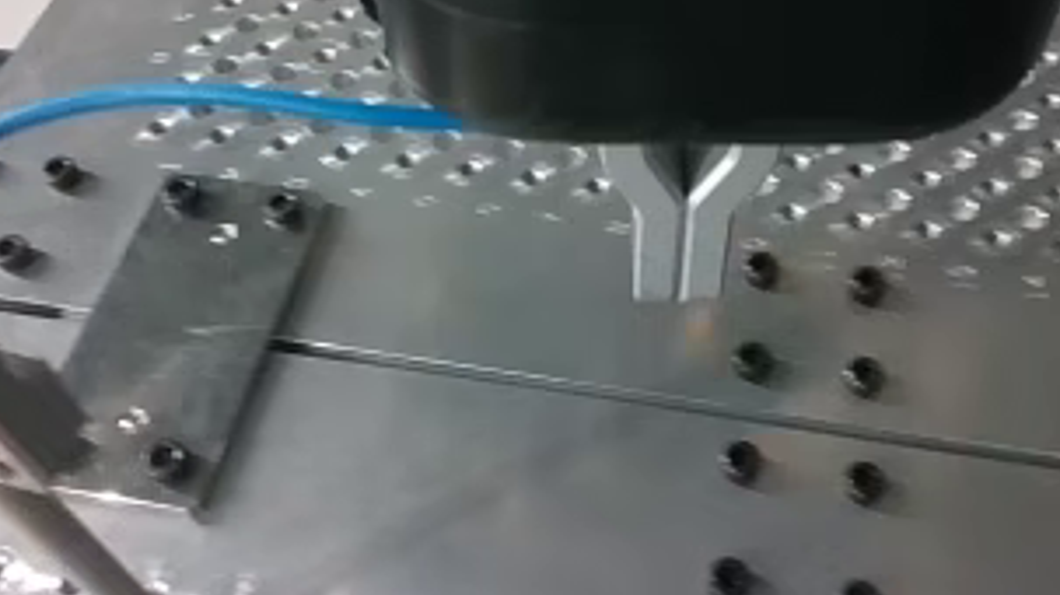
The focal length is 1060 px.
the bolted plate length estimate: 9.5 centimetres.
